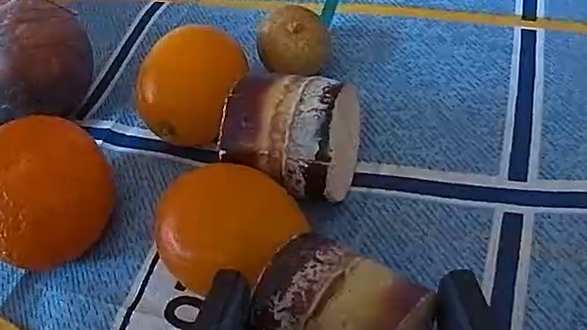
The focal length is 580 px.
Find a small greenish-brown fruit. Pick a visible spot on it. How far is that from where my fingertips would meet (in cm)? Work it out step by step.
Where the fingertips would meet: at (344, 295), depth ≈ 12.9 cm
Small greenish-brown fruit: at (293, 40), depth ≈ 18.8 cm
Ahead = object depth - fingertip depth = 18.8 - 12.9 = 5.9 cm
Right of the fingertips ≈ -1.6 cm
Down from the fingertips ≈ -6.8 cm
Straight-line distance = sqrt(ahead^2 + right^2 + down^2) = sqrt(5.9^2 + (-1.6)^2 + (-6.8)^2) = 9.1 cm
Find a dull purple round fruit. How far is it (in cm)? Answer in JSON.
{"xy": [28, 71], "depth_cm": 17.3}
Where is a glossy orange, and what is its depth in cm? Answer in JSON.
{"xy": [230, 227], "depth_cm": 12.6}
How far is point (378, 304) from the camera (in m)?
0.104
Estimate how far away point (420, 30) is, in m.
0.210
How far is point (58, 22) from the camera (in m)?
0.182
